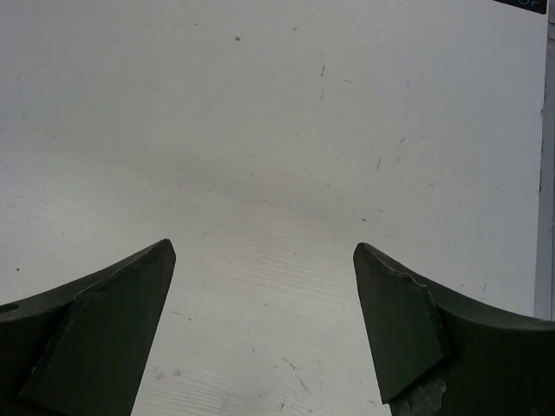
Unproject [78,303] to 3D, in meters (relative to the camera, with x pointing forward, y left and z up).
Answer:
(0.079, 0.047, -0.021)

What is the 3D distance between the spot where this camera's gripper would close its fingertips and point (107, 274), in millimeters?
66

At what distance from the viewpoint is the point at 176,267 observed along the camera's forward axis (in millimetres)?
334

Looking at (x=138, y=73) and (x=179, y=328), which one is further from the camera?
(x=138, y=73)

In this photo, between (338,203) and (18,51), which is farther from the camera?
(18,51)

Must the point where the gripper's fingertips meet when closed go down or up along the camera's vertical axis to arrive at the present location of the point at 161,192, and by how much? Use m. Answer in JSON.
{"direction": "up", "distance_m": 0.038}

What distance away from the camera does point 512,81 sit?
0.426 m

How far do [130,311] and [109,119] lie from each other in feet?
1.084

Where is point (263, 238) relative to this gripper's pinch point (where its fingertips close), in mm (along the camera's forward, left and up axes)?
(198, 9, -10)

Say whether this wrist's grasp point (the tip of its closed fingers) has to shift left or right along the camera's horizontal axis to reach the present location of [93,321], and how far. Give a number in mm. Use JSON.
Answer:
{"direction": "left", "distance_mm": 40}

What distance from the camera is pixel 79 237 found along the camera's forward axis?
1.101 feet

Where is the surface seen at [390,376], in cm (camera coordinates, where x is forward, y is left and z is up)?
(10.7, -3.6, -5.2)

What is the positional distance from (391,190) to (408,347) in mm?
298

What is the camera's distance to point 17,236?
33.2 cm

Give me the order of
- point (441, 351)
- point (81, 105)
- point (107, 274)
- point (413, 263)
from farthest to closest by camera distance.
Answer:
point (81, 105), point (413, 263), point (107, 274), point (441, 351)

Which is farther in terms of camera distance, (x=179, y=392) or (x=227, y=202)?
(x=227, y=202)

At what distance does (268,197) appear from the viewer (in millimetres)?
360

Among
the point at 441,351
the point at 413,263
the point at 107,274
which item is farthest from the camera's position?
the point at 413,263

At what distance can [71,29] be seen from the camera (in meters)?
0.402

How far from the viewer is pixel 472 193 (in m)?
0.378

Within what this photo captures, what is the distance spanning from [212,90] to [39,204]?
8.66 inches

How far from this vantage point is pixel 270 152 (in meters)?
0.375

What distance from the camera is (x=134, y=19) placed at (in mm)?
412

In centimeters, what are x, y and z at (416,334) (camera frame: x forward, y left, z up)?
(8.9, -3.7, -3.2)

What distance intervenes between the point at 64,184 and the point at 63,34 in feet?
0.632

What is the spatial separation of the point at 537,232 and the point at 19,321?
45.6cm

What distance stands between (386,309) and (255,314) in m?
0.232
